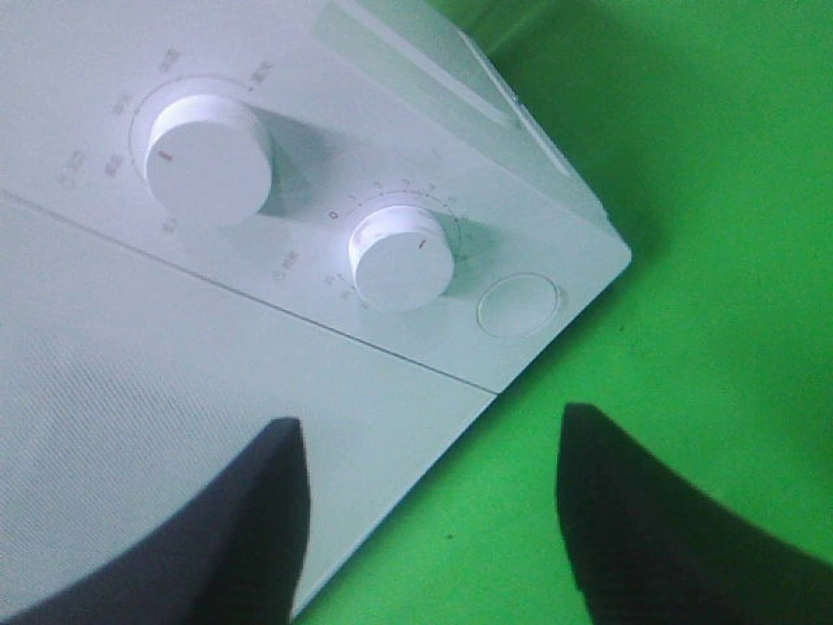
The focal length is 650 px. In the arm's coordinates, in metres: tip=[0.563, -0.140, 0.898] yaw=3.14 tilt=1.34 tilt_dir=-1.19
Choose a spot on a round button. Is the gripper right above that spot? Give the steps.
Round button: pixel (517, 306)
Going straight down, the gripper lands at: (826, 591)
Offset right in the picture ≈ -0.050 m
Offset up in the picture ≈ 0.117 m
Picture right, in the arm's axes = (cos(yaw), sin(yaw)) = (cos(3.14), sin(3.14)) = (-1.000, 0.002)
Picture up, in the arm's axes = (-sin(yaw), cos(yaw)) = (-0.002, -1.000)
Move = offset right × picture right + offset up × picture up = -0.050 × (-1.000, 0.002) + 0.117 × (-0.002, -1.000) = (0.050, -0.117) m
Goal = tip + move = (0.563, -0.140) + (0.050, -0.117) = (0.613, -0.257) m
Distance to move = √(0.050² + (-0.117)²) = 0.127 m
Lined up (within 0.02 m)? 0.127 ≥ 0.02, so no
